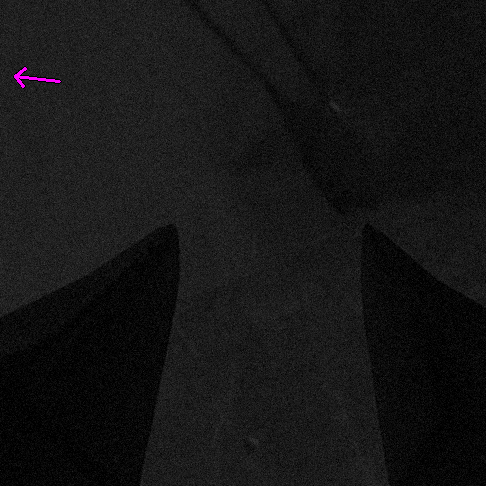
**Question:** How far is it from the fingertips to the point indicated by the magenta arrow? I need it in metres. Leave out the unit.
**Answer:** 0.090

